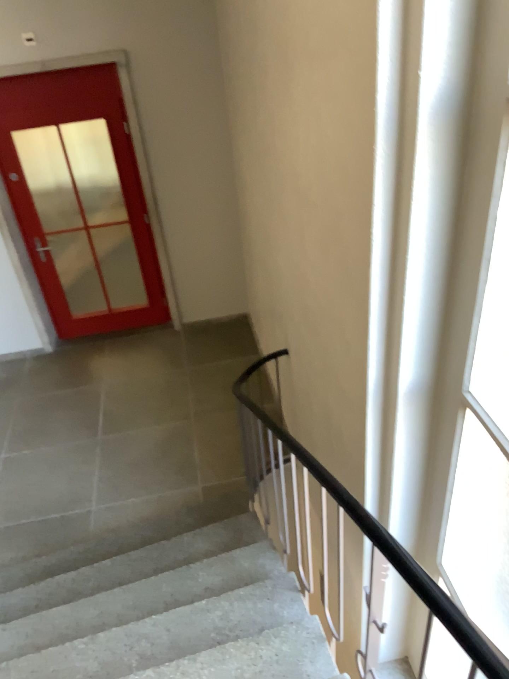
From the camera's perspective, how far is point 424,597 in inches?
50.2

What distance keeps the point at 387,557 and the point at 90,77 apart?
4.17 m

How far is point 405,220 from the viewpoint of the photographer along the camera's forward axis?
1547mm

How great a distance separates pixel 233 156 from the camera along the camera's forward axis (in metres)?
4.70

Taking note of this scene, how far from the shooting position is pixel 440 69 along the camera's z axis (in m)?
1.34

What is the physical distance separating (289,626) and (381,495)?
70 centimetres

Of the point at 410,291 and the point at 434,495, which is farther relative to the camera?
the point at 434,495

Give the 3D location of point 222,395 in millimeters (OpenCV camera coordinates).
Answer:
(-251, 517, 4680)

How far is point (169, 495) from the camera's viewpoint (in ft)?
12.7

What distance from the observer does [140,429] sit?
446 cm

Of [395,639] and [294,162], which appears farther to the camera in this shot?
[395,639]

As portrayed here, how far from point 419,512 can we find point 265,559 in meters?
0.95

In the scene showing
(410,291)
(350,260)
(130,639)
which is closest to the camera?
(410,291)

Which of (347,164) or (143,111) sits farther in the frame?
(143,111)

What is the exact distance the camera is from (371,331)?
1.81 meters

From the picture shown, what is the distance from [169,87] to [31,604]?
360 centimetres

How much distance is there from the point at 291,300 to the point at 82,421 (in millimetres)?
2288

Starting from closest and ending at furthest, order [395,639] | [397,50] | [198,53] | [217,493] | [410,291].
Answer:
1. [397,50]
2. [410,291]
3. [395,639]
4. [217,493]
5. [198,53]

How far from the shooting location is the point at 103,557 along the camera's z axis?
3359 millimetres

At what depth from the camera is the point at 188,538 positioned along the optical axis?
3.31m

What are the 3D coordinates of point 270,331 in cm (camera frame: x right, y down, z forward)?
(13, 0, 443)

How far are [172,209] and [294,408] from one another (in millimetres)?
2100

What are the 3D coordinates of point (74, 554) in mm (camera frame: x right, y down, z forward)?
(-1074, 1332, 3422)
